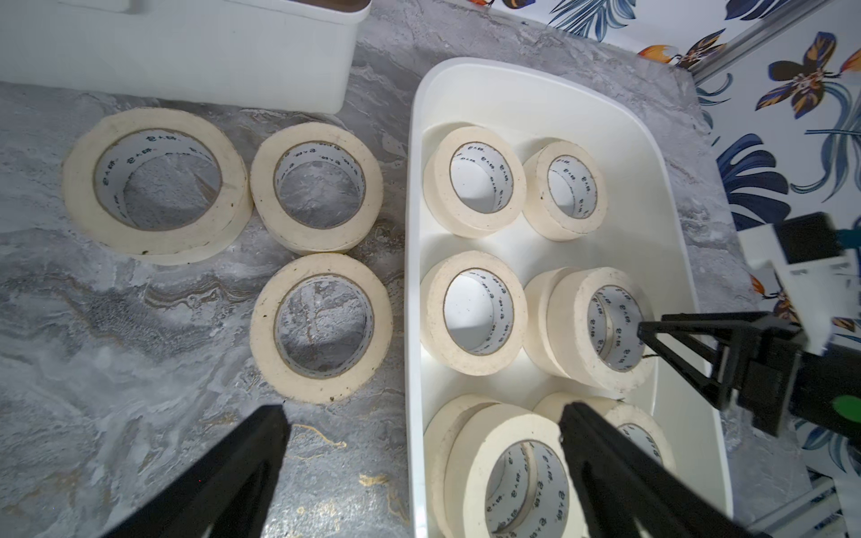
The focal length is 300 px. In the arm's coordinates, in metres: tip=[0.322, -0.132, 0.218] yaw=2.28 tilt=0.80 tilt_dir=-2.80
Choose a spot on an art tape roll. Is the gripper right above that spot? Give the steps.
Art tape roll: pixel (139, 135)
Where the gripper would land: (352, 371)
Error right in the image: about -0.175 m
Error up in the image: about 0.169 m
Image right, in the arm's axes = (cos(yaw), sin(yaw)) = (cos(2.28), sin(2.28)) = (-0.651, 0.759)
Image up, in the arm's axes = (-sin(yaw), cos(yaw)) = (-0.759, -0.651)
Move = error right * image right + error up * image up = -0.175 * (-0.651, 0.759) + 0.169 * (-0.759, -0.651) = (-0.014, -0.243) m
Target = tip + move = (0.322, -0.132) + (-0.014, -0.243) = (0.308, -0.375) m
Distance to move = sqrt((-0.014)^2 + (-0.243)^2) = 0.243 m
Lined up (within 0.02 m)? 0.243 >= 0.02, so no
